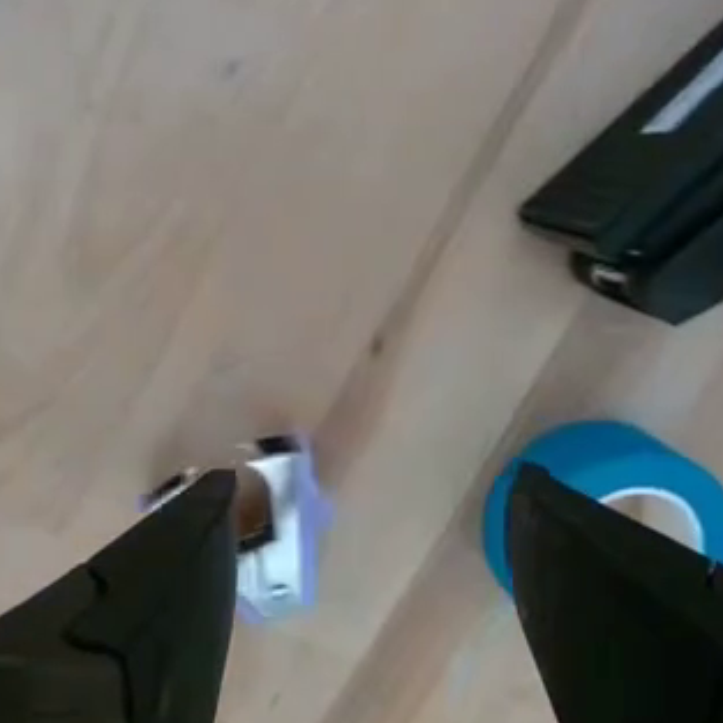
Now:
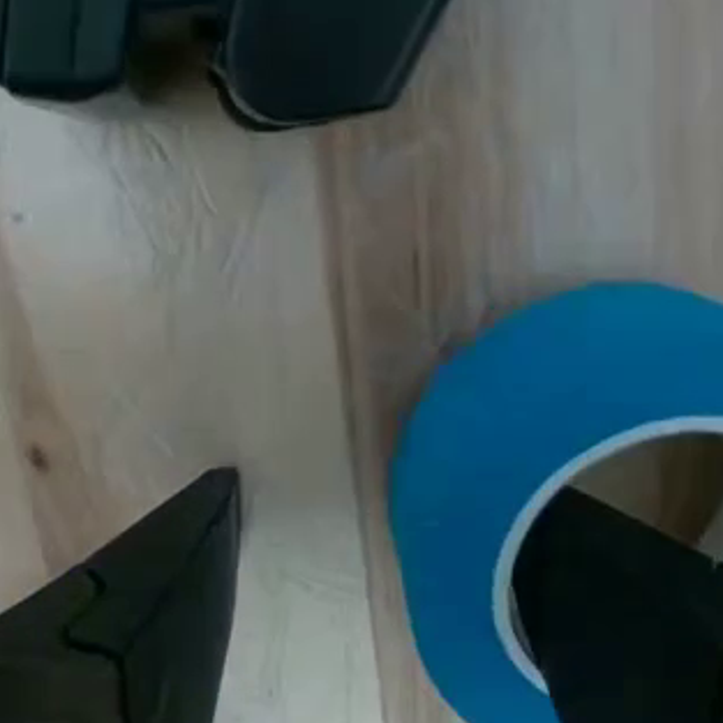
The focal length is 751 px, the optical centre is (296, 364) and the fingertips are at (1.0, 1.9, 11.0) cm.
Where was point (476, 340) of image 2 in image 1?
[550, 434]
